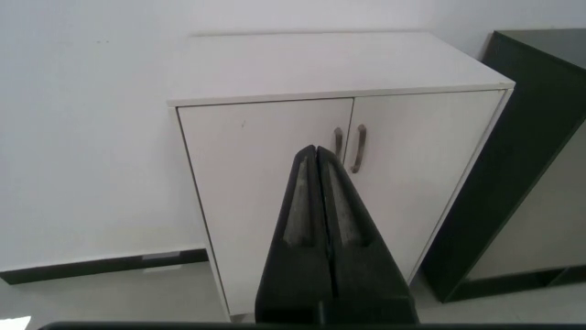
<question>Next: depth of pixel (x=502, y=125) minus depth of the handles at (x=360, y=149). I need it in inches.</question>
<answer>6.9</answer>
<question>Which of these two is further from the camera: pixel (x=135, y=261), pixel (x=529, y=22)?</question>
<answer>pixel (x=135, y=261)</answer>
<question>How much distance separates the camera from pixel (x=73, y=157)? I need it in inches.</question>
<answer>27.3</answer>
